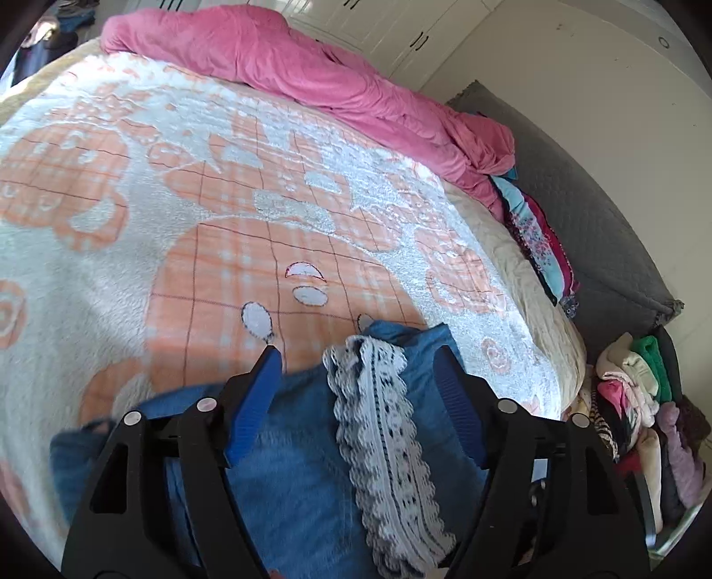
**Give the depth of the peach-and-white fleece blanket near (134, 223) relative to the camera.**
175 mm.

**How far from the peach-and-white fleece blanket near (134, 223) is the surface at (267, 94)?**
521 mm.

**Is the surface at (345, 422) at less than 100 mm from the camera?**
No.

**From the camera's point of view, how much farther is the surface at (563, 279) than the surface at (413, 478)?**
751 mm.

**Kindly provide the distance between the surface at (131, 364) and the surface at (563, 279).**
1296 mm.

